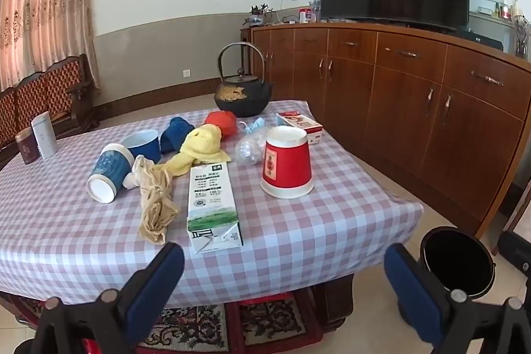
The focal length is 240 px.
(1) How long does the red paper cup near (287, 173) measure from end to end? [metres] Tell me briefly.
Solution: Approximately 0.097 m.
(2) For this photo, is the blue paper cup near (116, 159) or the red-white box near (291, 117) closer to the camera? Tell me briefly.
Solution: The blue paper cup is closer to the camera.
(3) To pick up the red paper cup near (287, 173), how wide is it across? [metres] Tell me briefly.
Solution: Approximately 0.060 m.
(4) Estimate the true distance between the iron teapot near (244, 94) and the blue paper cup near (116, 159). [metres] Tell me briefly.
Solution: 0.328 m or so.
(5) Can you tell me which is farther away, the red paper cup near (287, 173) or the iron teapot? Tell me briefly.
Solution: The iron teapot, by depth.
